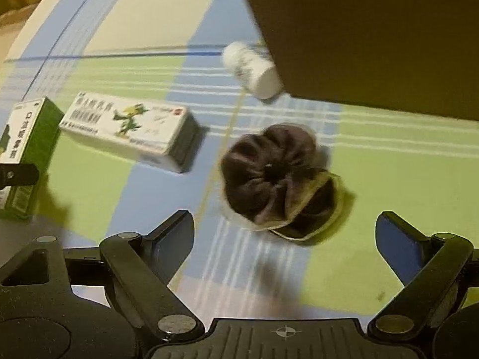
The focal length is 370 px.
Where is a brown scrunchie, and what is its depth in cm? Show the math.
Position in the image: (276, 184)
Edges: (250, 134), (308, 236)
Apparent size = sqrt((308 - 250)**2 + (236 - 134)**2) = 117 px
Actual size ~ 6.4 cm
Depth = focal length * actual size / apparent size = 370 * 6.4 / 117 = 20.2 cm
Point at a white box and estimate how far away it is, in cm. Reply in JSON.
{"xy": [157, 133], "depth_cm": 24.2}
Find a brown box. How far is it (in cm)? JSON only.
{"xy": [361, 19], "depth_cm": 17.4}
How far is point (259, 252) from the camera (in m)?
0.209
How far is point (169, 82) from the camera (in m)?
0.302
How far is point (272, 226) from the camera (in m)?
0.187
